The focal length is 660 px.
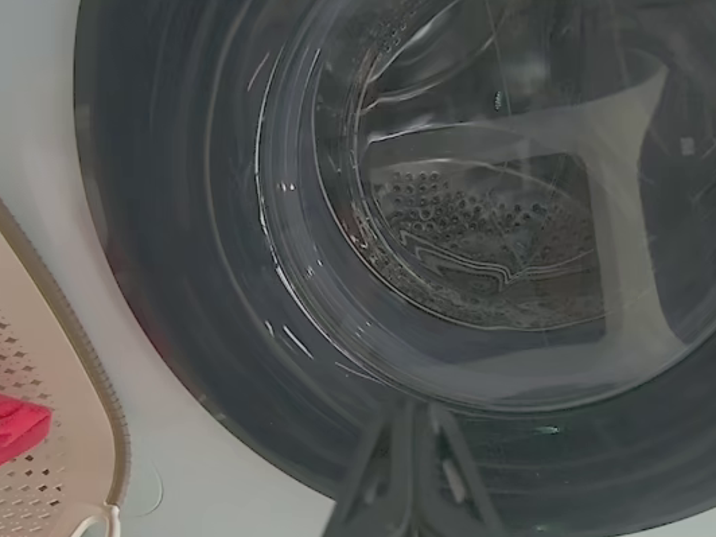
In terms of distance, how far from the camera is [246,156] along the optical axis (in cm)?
41.8

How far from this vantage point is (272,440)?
43.9cm

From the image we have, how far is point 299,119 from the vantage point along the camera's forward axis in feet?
1.385

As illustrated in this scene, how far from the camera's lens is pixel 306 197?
1.448ft

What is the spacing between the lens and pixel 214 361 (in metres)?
0.435

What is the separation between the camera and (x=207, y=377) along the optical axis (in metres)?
0.437

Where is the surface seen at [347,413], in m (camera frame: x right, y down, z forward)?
(-0.006, 0.098, 0.438)

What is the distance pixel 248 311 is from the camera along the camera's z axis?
1.424 feet

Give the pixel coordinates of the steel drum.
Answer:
(482,224)

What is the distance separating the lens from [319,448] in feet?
1.427

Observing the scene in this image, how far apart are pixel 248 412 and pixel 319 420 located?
0.048 m

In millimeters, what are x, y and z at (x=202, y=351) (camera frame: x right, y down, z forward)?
(-101, 55, 434)
